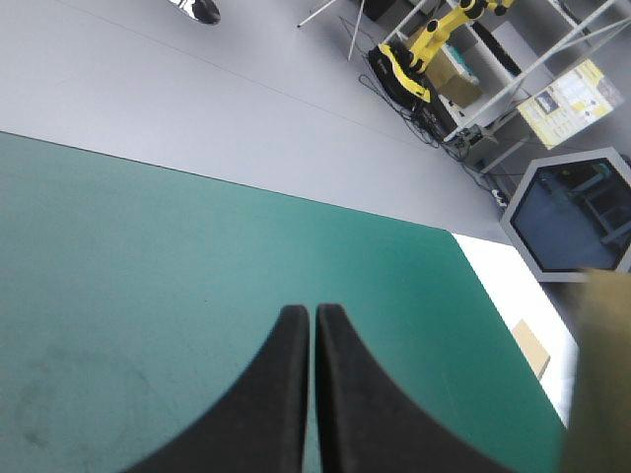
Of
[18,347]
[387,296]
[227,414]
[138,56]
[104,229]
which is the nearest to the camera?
[227,414]

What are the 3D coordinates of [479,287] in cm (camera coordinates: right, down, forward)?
(34.2, 15.3, 99.7)

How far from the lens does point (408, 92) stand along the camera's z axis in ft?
13.603

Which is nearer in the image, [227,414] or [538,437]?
[227,414]

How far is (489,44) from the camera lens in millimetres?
4466

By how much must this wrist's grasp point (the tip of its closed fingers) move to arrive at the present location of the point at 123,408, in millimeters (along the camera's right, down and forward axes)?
(-148, 121, 263)

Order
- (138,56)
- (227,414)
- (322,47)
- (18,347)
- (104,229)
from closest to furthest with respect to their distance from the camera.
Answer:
1. (227,414)
2. (18,347)
3. (104,229)
4. (138,56)
5. (322,47)

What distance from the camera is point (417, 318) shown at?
2.487ft

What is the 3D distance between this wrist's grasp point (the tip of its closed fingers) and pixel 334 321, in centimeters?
1.7

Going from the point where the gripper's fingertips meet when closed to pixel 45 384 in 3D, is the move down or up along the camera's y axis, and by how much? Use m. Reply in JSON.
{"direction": "down", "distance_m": 0.094}

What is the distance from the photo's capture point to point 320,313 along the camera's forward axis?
112 mm

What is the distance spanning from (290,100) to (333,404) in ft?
9.455

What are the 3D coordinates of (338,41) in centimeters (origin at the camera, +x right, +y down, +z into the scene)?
(23.2, -146.2, 418.9)

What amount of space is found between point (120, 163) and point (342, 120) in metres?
2.753

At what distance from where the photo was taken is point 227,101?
7.839ft

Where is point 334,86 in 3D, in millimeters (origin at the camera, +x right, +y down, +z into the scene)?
(166, -906, 3502)

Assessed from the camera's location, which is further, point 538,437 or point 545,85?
point 545,85

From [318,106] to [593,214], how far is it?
2.209m

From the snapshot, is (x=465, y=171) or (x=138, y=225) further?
(x=465, y=171)

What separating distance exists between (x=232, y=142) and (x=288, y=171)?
0.321m

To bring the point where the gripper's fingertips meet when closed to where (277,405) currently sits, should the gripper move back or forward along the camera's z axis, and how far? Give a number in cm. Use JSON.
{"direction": "back", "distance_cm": 4.6}

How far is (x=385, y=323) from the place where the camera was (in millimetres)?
691

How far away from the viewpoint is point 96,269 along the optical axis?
44.3 cm

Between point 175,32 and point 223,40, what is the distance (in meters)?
0.356

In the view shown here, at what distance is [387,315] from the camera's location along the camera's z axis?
70.8 centimetres

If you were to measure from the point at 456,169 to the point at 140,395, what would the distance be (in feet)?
13.456

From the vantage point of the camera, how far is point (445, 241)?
3.349ft
